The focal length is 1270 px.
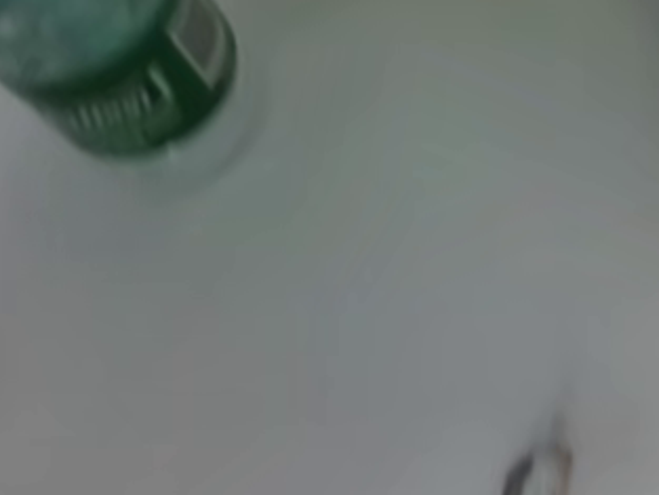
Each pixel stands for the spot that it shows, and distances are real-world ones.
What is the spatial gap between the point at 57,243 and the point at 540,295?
0.149 meters

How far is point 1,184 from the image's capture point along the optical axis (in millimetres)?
413

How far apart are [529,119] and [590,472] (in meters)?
0.105

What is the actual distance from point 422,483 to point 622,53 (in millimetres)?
139

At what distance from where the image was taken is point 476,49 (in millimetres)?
387

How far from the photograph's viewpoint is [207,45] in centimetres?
35.0

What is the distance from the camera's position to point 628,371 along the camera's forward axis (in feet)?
1.109

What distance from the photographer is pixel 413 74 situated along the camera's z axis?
0.389 m

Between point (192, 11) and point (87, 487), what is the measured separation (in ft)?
0.443

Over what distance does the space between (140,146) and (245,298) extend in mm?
54

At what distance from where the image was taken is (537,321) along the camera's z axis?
0.350 m

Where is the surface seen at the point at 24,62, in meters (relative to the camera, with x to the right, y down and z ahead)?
(-0.074, -0.045, 0.317)

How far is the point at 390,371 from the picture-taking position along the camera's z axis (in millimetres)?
356

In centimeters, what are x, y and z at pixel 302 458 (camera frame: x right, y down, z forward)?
(-0.7, 5.7, 35.4)

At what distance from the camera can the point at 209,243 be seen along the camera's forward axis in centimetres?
38.6

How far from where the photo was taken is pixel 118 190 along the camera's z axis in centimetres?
40.1

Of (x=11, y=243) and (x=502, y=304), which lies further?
(x=11, y=243)

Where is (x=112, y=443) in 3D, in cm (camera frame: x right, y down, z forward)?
(-6.0, 5.4, 37.0)

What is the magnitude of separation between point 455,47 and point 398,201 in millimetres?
54
